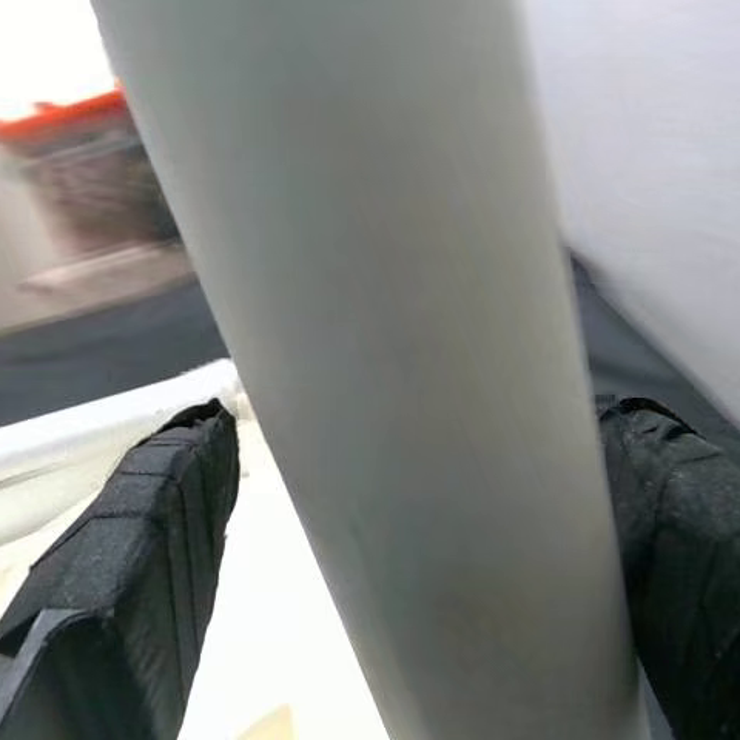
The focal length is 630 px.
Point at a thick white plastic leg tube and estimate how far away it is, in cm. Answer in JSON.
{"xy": [346, 150], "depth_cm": 5.8}
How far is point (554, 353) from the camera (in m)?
0.07
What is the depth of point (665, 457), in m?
0.07
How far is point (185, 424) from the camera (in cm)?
9.6
